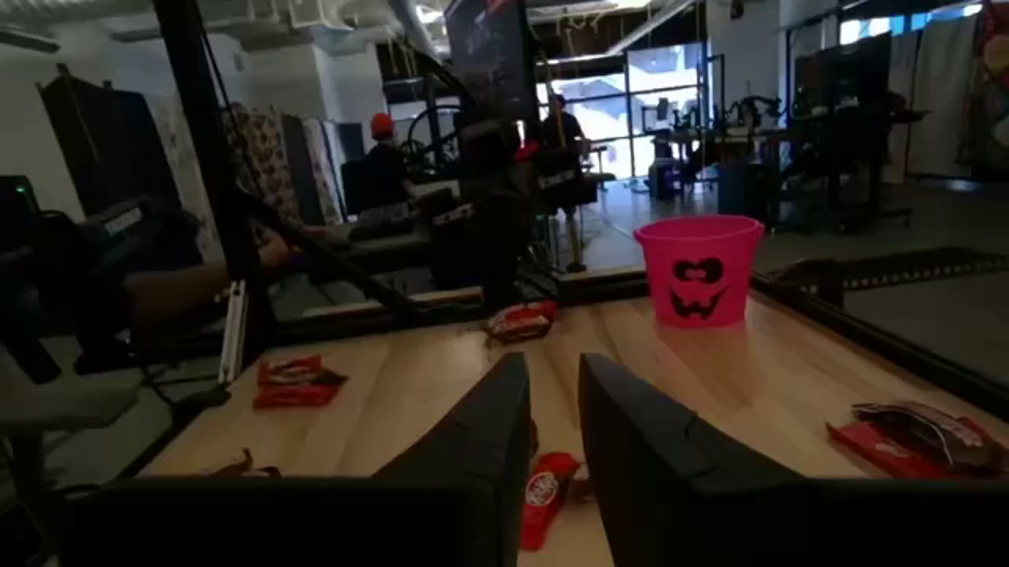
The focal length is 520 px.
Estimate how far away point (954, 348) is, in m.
2.112
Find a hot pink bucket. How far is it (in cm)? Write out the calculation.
Pixel: (699, 246)
Edge pixels: (647, 270), (749, 270)
Size in the image = 749 − 647 = 102 px
True size ≈ 12.0 cm
Distance from the camera = focal length × true size ÷ size in the image = 520 × 12.0 ÷ 102 = 61.2 cm
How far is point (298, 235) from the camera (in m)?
0.722
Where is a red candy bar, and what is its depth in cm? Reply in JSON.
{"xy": [558, 465], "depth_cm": 39.0}
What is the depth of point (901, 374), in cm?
46.6
